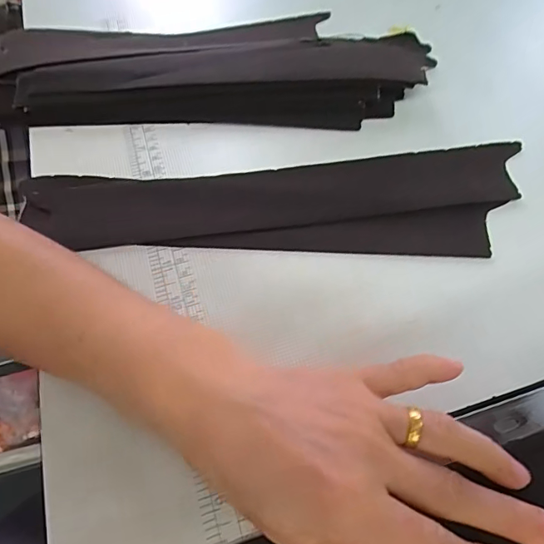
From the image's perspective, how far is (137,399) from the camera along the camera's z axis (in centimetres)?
19.0

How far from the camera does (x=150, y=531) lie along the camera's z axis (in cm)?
20.5

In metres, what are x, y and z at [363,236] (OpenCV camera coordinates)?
(0.054, -0.021, 0.274)

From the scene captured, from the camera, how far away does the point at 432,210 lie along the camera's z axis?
0.281m

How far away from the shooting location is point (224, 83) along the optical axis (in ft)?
1.071

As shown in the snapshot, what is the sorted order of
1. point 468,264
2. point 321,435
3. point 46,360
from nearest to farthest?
point 321,435 → point 46,360 → point 468,264

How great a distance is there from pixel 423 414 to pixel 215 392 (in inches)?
3.41

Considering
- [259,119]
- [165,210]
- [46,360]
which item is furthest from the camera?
[259,119]

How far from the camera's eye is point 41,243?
0.777 ft

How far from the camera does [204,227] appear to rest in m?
0.284

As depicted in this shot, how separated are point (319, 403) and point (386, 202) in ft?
0.471

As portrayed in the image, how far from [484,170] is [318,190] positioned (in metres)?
0.105

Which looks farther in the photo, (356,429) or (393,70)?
(393,70)

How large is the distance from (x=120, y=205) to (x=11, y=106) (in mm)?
128

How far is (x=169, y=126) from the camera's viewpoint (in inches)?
13.32

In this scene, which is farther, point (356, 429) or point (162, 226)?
point (162, 226)

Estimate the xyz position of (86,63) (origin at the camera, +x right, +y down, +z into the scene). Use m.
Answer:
(-0.140, -0.157, 0.354)

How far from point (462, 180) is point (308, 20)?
0.699 ft

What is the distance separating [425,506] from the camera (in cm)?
17.8

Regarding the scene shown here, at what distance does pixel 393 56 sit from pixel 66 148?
0.249m

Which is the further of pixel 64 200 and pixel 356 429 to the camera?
pixel 64 200

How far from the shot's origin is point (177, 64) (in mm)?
347

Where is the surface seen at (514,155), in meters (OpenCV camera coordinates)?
(0.159, -0.077, 0.309)
